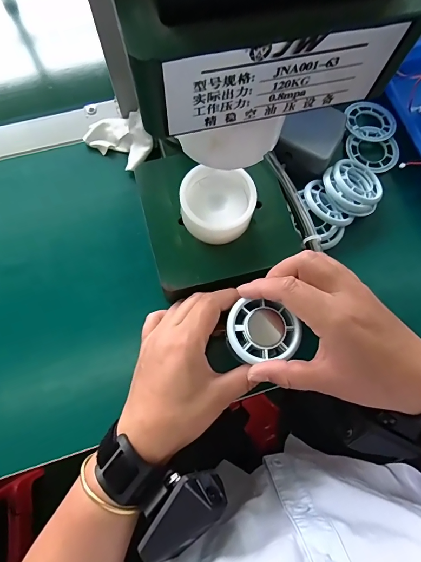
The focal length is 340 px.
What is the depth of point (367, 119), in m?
0.37
